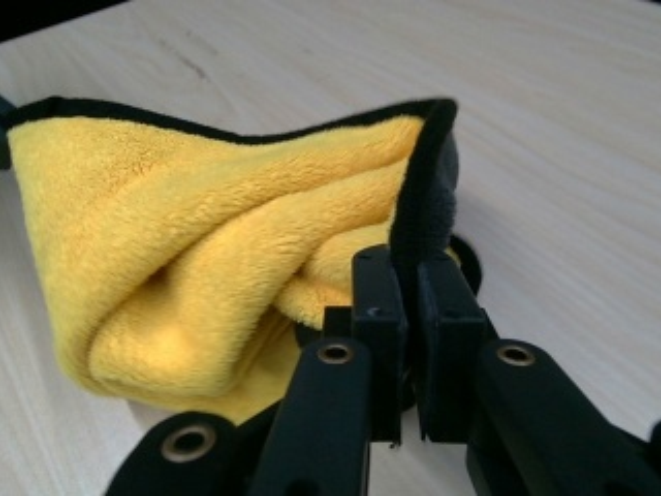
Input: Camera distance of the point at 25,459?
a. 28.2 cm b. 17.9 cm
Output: b
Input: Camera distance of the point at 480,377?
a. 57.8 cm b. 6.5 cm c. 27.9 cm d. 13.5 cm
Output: b
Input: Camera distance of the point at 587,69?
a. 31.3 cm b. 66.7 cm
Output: a
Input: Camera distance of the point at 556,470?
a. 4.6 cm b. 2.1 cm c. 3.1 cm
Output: a
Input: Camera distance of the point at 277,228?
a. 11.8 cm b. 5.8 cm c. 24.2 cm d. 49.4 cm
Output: a
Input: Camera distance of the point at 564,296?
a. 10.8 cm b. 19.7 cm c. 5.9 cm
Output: b
